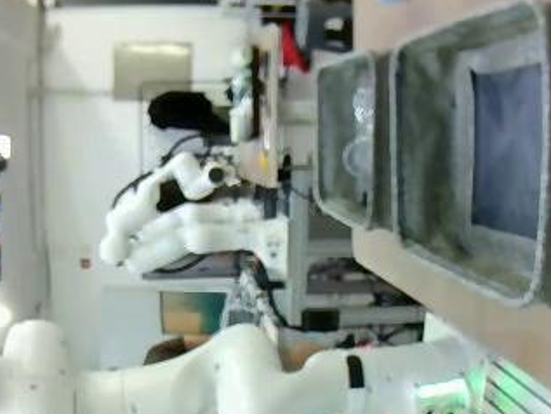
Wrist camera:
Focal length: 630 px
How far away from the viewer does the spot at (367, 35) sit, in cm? Close to 102.2 centimetres.
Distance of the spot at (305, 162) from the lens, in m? Roughly 2.511 metres.
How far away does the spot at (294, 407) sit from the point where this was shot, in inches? Around 35.1 inches.
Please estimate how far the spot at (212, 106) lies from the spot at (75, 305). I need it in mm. ~2245 millimetres
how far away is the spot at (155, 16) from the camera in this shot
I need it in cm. About 574.2 centimetres from the camera.
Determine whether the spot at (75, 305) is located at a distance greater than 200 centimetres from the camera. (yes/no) Yes.
